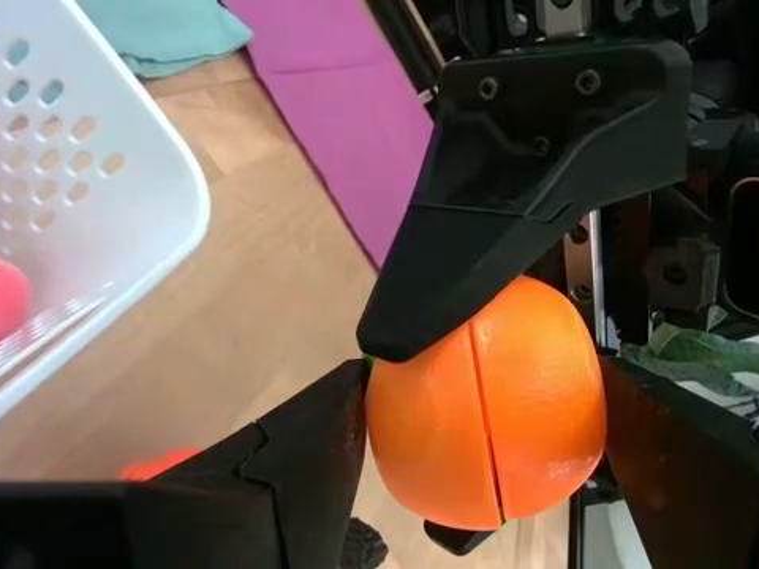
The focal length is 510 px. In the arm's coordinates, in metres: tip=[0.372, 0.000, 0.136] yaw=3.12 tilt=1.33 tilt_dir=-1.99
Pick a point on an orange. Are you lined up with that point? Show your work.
Orange: at (486, 405)
Spot straight below the gripper: (88, 511)
Offset right in the picture ~ -0.011 m (as if seen from straight overhead; perspective puts the point's pixel right of the landing spot)
Offset up in the picture ~ -0.014 m (as if seen from straight overhead; perspective puts the point's pixel above the landing spot)
Picture right, in the arm's axes = (cos(yaw), sin(yaw)) = (cos(3.12), sin(3.12)) = (-1.000, 0.022)
Picture up, in the arm's axes = (-sin(yaw), cos(yaw)) = (-0.022, -1.000)
Move = offset right * picture right + offset up * picture up = -0.011 * (-1.000, 0.022) + (-0.014) * (-0.022, -1.000) = (0.011, 0.014) m
Target = tip + move = (0.372, 0.000) + (0.011, 0.014) = (0.383, 0.014) m
Length of the move = sqrt(0.011**2 + 0.014**2) = 0.018 m
Lined up (within 0.02 m)? 0.018 < 0.02, so yes
